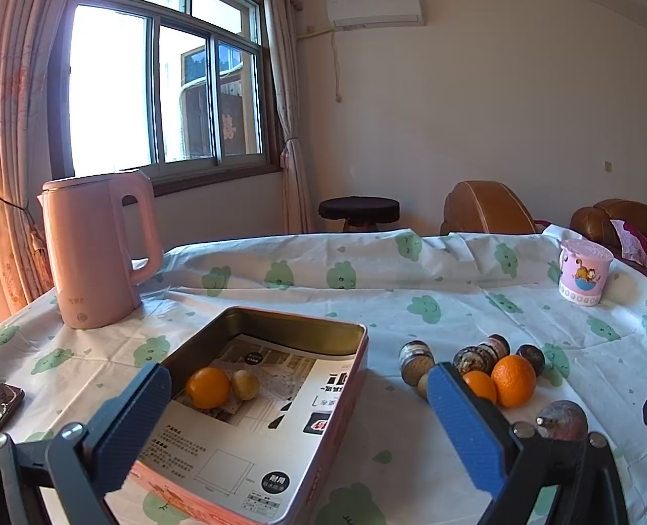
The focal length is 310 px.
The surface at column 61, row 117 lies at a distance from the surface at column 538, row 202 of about 3071 mm.
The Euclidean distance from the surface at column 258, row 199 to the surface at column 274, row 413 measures 2008 mm.
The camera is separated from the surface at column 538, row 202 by 2108 mm.
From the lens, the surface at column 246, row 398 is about 232 mm away.
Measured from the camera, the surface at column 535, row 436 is 59 mm away.
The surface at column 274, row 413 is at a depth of 227 mm.
